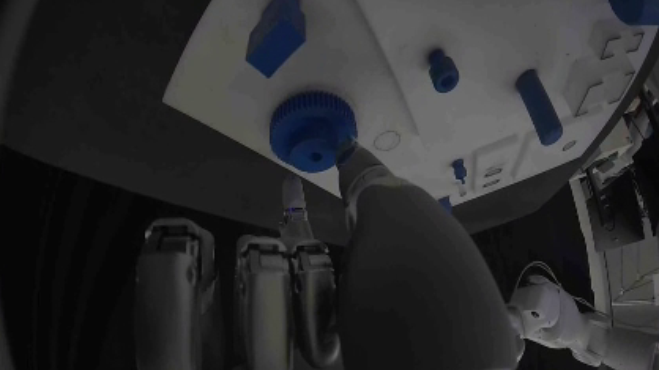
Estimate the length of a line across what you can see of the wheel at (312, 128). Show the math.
True span ≈ 4.7 cm
Opposite edges: (312, 92), (312, 172)
Span in the image = 172 - 92 = 80 px
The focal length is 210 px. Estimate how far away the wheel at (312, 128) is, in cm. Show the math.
Distance = focal length * true span / span in the image = 210 * 4.7 / 80 = 12.3 cm
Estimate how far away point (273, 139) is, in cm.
12.7
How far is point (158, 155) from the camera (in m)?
0.14
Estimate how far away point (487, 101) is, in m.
0.11
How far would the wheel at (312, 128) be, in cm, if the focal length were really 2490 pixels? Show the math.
Distance = focal length * true span / span in the image = 2490 * 4.7 / 80 = 146.3 cm
